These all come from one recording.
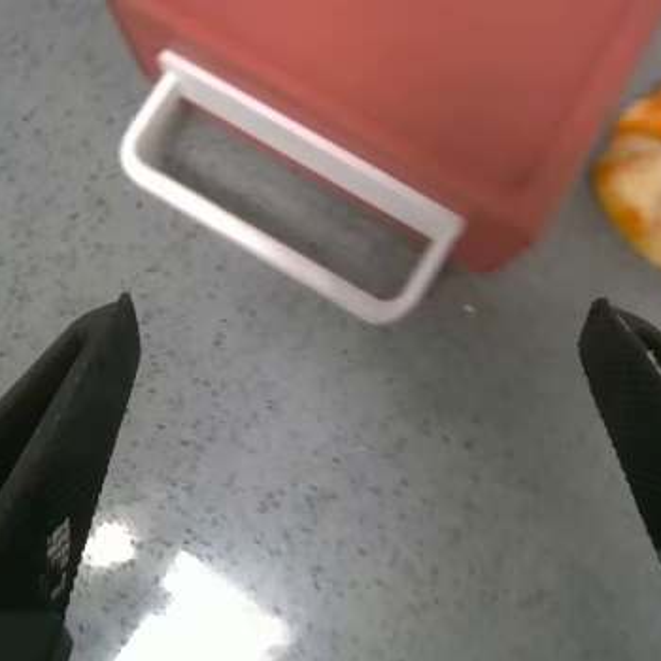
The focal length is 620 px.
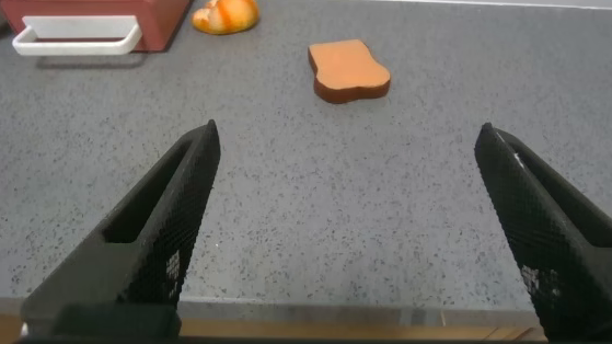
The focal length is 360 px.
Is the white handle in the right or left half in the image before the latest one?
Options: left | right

left

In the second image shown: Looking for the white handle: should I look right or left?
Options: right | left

left

